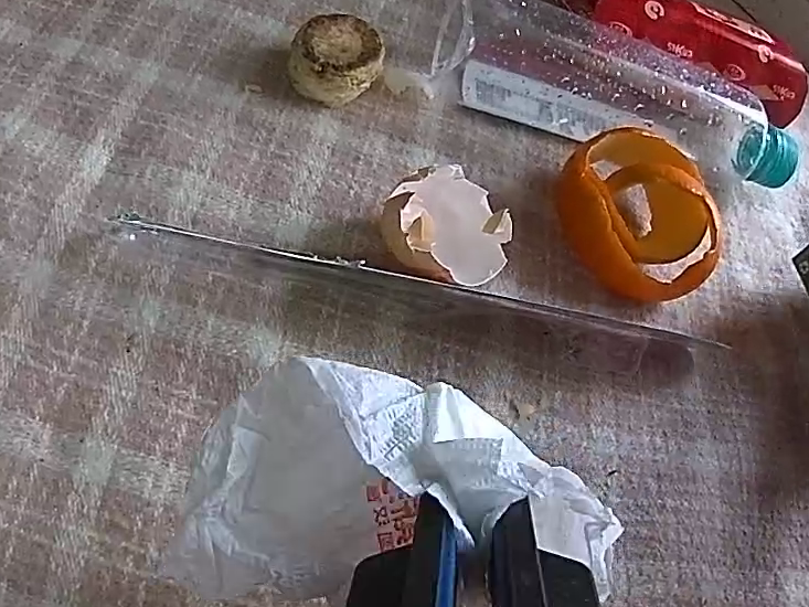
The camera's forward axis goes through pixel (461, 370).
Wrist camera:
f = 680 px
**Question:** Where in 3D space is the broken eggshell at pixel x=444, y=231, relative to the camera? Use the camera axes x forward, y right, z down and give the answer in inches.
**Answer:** [8.7, -0.3, -1.3]

